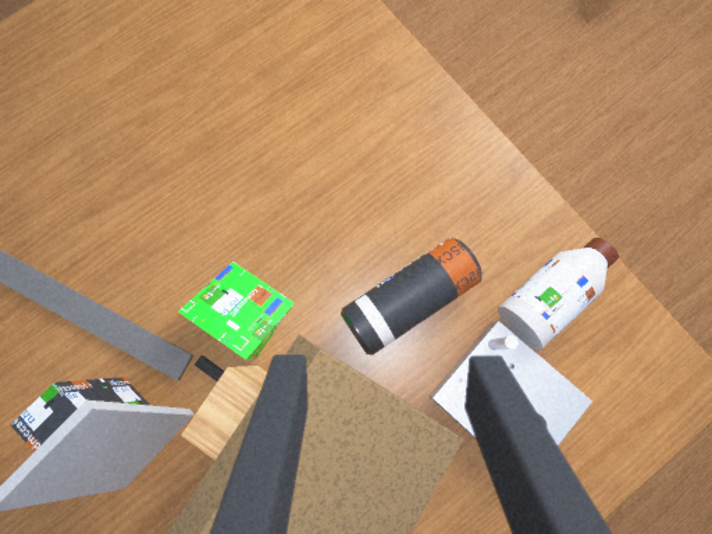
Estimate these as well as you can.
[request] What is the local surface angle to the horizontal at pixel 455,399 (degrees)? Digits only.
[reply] 0
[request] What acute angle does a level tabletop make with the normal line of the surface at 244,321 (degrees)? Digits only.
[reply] 61
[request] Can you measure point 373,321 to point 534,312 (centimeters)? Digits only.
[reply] 14.5
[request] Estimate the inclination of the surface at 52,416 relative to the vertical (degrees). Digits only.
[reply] 90
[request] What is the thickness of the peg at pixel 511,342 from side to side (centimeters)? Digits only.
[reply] 1.1
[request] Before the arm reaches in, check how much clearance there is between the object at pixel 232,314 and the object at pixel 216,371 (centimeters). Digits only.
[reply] 2.6
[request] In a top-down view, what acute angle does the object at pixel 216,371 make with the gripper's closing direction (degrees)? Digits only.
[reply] 34
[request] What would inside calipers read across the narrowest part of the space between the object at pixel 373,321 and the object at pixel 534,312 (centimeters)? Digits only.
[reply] 2.9
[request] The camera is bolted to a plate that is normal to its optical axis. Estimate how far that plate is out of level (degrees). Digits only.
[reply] 12
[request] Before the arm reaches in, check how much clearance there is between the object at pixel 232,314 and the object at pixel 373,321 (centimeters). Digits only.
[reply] 5.5
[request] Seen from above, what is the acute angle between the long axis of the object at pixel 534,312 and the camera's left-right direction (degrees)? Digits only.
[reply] 41
